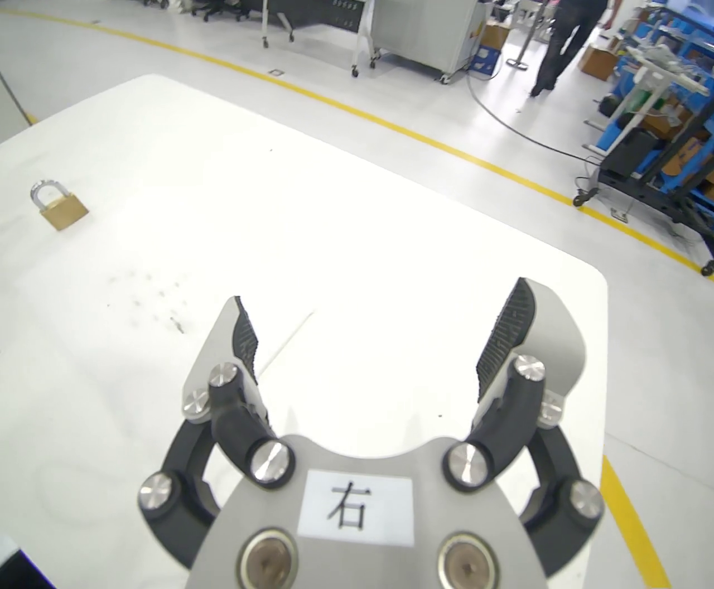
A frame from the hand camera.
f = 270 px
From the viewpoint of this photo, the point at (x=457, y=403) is 26.9 centimeters away.
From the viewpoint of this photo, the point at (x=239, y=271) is 31.4 centimeters away.
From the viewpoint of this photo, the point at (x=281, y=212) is 37.2 centimeters away.
